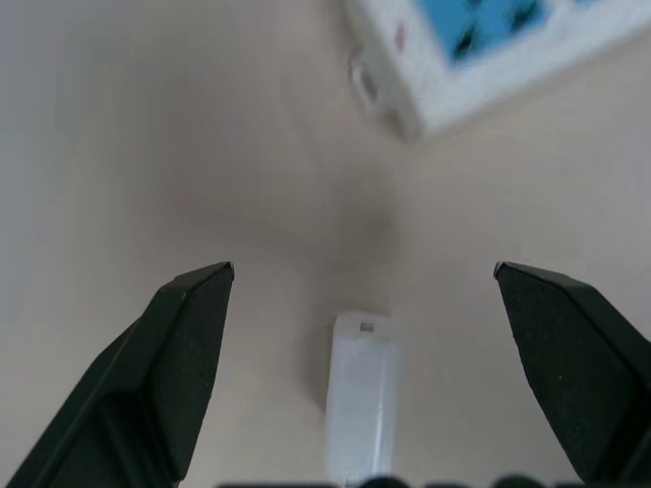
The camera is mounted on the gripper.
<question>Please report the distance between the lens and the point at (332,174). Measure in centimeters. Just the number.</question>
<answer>15.6</answer>
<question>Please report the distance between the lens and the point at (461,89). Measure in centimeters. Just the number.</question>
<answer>12.0</answer>
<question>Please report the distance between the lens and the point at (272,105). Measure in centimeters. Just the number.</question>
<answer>15.7</answer>
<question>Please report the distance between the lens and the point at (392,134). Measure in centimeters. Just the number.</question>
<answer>15.1</answer>
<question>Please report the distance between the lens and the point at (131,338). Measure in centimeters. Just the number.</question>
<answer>6.5</answer>
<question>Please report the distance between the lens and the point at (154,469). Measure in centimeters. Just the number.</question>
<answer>6.6</answer>
